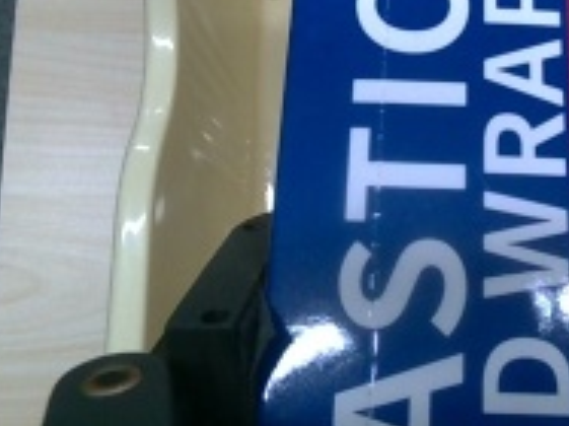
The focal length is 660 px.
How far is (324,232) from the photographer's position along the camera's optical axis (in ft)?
0.280

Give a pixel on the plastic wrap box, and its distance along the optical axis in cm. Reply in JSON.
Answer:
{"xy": [476, 247], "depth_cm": 8.1}

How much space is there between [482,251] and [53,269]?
31.1 cm

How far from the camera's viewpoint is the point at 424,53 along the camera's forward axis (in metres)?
0.090

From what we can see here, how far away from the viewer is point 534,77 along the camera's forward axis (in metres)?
0.086

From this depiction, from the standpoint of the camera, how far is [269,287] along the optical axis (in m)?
0.085

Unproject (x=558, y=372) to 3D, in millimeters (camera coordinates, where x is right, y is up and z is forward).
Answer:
(33, -19, 76)

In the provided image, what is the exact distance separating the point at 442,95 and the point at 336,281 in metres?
0.029

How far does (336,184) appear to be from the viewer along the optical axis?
0.285ft

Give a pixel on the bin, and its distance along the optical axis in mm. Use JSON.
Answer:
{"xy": [156, 123], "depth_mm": 206}

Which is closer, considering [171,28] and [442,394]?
[442,394]

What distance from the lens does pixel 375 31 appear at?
0.301 ft

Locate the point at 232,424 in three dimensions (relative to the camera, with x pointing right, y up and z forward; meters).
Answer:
(-0.006, -0.024, 0.078)

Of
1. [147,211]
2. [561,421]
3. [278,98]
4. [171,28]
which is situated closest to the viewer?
[561,421]

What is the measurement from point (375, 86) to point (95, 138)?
0.296 meters

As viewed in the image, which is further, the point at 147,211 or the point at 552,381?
the point at 147,211

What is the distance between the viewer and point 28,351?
0.355m

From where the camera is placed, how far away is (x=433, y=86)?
88mm
